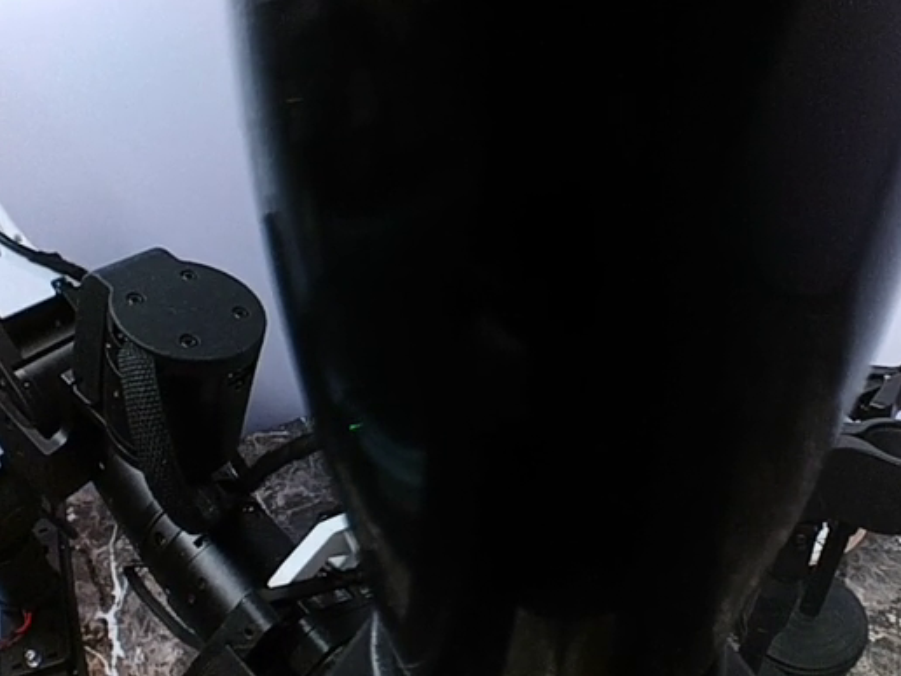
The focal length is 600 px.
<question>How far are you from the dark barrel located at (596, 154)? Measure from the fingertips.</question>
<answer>7.9 cm.</answer>
